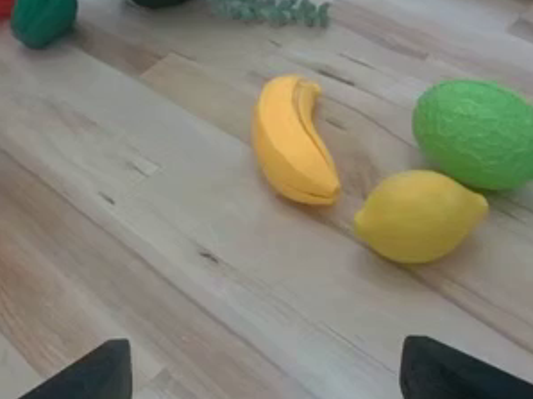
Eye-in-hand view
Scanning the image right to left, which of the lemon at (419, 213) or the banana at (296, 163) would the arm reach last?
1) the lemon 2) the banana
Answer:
2
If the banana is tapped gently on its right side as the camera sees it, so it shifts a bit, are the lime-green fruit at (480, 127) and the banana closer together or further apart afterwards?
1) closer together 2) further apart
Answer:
2
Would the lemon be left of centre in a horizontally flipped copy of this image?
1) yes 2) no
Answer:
1
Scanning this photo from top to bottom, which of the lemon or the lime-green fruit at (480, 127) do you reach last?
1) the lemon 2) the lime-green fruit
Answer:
1
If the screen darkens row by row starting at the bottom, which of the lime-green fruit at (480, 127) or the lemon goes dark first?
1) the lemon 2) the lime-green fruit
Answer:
1
